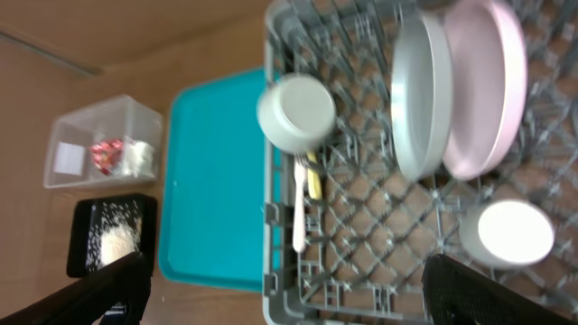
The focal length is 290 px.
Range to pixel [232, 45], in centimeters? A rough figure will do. Looks like 66 centimeters.
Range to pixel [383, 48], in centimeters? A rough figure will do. Looks like 47 centimeters.
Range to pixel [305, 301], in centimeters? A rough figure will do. Looks like 44 centimeters.
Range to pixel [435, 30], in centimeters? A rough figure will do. Looks like 26 centimeters.
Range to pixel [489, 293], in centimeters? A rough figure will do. Looks like 7 centimeters.
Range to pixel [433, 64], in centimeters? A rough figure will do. Looks like 25 centimeters.
